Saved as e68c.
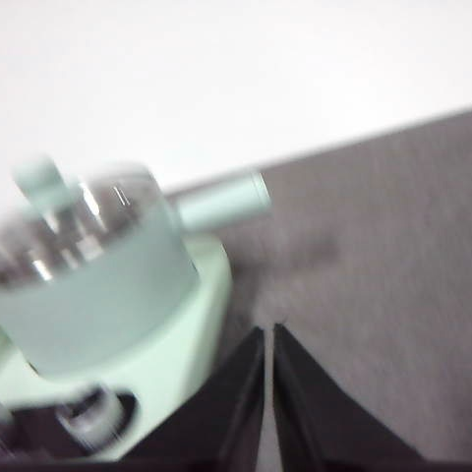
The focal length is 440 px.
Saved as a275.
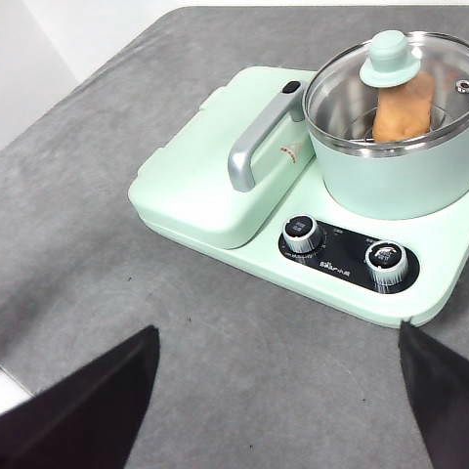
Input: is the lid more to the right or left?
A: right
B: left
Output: A
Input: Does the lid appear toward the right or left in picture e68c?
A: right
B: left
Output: B
